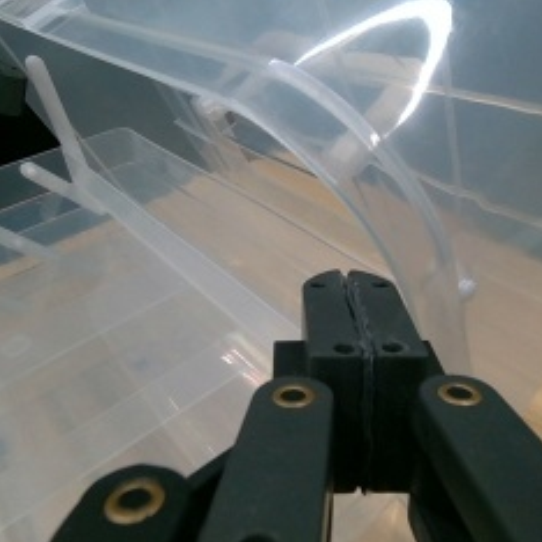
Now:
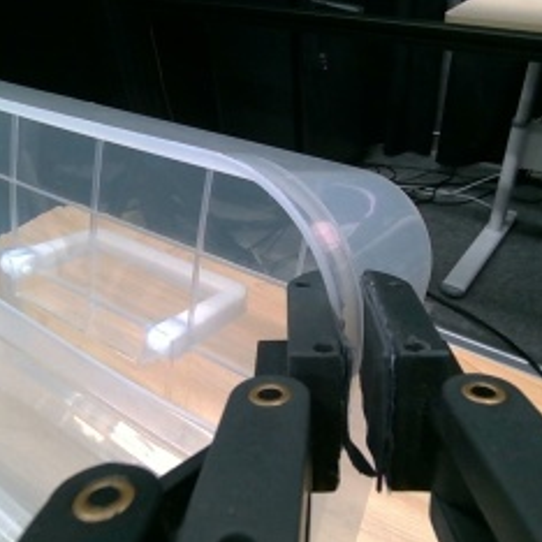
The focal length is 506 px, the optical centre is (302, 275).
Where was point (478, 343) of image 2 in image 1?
out of view
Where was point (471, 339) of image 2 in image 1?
out of view
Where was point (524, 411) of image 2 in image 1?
on the gripper
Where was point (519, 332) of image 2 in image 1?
out of view
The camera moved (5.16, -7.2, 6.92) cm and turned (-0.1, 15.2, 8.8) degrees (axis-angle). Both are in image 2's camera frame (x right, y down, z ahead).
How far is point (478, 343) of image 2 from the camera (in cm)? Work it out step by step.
Match in image 1: out of view, so can't triangulate
Depth ≈ 129.2 cm
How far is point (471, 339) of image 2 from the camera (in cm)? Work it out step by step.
Match in image 1: out of view, so can't triangulate
Depth ≈ 132.6 cm
